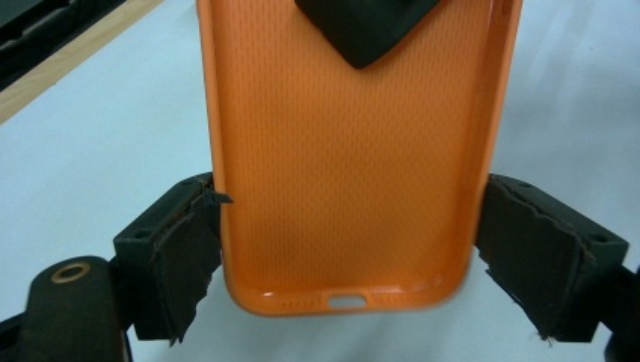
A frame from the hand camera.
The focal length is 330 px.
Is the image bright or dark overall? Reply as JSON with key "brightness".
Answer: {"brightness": "bright"}
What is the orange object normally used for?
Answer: protecting a phone
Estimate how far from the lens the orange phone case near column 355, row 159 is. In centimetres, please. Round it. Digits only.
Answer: 9
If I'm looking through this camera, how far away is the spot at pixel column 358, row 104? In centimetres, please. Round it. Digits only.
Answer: 9
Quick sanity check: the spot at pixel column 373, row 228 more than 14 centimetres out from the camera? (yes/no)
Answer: No
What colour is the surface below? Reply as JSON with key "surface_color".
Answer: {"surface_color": "white"}
